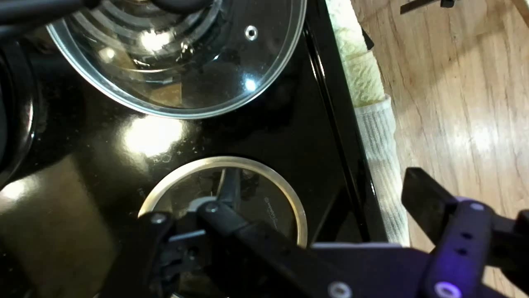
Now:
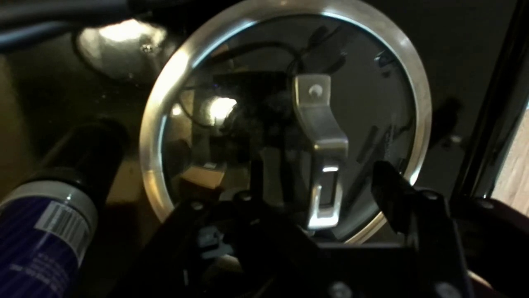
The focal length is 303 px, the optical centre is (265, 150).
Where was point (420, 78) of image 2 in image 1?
[275, 177]
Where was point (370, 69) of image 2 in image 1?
[246, 182]
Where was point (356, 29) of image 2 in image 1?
[227, 168]
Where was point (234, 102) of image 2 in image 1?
hidden
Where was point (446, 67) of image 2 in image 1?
[300, 159]
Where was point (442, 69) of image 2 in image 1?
[297, 161]
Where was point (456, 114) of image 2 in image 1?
[324, 179]
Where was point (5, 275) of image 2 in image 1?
out of view
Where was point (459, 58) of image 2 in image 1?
[305, 151]
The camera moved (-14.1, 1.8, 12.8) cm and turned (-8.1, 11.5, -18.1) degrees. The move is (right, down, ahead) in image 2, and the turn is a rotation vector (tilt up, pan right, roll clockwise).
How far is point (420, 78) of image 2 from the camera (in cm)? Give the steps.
Same point in image 1: (275, 177)
Lens distortion: small
Corrected for the turn = (275, 177) rotated by (8.1, -11.5, 18.1) degrees = (212, 127)
Shift in x = 212 - 420 = -208 px
Pixels from centre = 212 - 265 = -53 px
Depth = (focal length * move right - pixels from centre * move ahead) / shift = (303 * (-14.1) - (-53) * 12.8) / (-208) = (-4272.3 - (-678.4)) / (-208) = -3593.9 / (-208) = 17.3 cm
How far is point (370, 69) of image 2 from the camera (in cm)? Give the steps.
Same point in image 1: (246, 182)
Lens distortion: small
Corrected for the turn = (246, 182) rotated by (8.1, -11.5, 18.1) degrees = (182, 122)
Shift in x = 182 - 370 = -188 px
Pixels from centre = 182 - 265 = -83 px
Depth = (focal length * move right - pixels from centre * move ahead) / shift = (303 * (-14.1) - (-83) * 12.8) / (-188) = (-4272.3 - (-1062.4)) / (-188) = -3209.9 / (-188) = 17.1 cm
